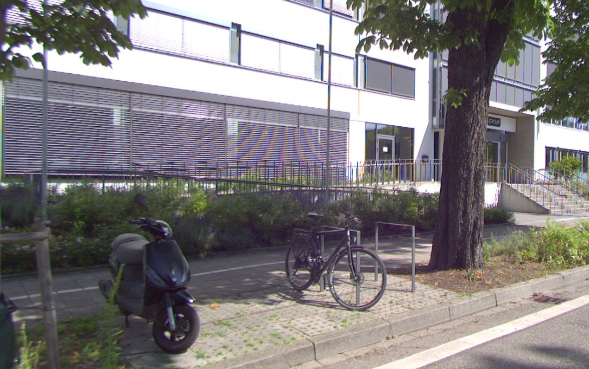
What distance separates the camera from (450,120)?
694 cm

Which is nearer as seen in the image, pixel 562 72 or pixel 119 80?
pixel 562 72

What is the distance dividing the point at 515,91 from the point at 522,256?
931 inches

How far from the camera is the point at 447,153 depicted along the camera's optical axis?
699cm

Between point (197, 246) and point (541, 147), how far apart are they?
3008 centimetres

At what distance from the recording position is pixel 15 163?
1438cm

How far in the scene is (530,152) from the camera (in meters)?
26.2

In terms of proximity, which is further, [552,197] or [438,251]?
[552,197]

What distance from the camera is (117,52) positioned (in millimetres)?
5389

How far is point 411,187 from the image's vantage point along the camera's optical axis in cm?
1446

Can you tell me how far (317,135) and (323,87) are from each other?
2.11 meters

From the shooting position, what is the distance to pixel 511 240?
8649 millimetres

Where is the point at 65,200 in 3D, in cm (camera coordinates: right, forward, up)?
(-401, 869, -27)

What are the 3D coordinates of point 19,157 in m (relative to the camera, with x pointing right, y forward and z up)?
(-7.94, 14.46, 0.76)

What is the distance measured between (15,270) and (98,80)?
9.28 metres

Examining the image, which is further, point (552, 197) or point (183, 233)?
point (552, 197)

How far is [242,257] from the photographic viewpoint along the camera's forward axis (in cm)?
845

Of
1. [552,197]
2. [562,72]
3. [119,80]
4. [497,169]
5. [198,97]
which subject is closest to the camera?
[562,72]

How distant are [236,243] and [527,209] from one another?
1619cm

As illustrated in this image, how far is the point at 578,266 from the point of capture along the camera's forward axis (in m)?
7.51

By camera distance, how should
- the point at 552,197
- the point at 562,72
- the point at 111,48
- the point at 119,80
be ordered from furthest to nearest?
the point at 552,197
the point at 119,80
the point at 562,72
the point at 111,48

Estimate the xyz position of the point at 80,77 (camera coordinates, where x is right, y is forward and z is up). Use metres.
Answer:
(-6.52, 15.06, 3.19)

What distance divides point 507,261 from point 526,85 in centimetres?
2498
